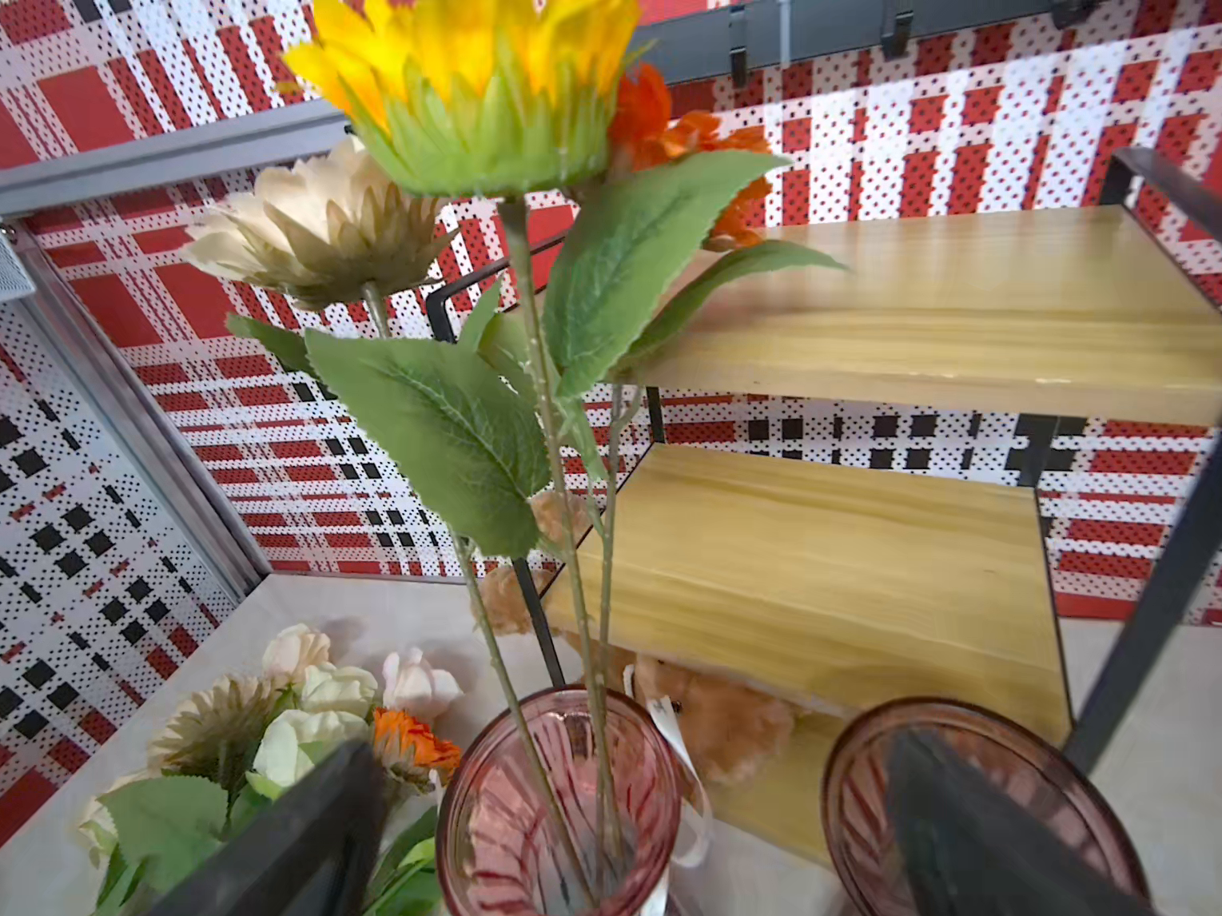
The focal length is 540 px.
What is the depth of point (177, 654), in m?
0.682
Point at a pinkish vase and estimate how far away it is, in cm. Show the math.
Pixel: (511, 884)
Opposite edges: (439, 822), (678, 822)
Apparent span = 678 - 439 = 239 px
Actual span ≈ 9.6 cm
Depth = focal length × actual span / apparent span = 540 × 9.6 / 239 = 21.7 cm
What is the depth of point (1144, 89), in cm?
31.6
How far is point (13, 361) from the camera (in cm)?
53.3
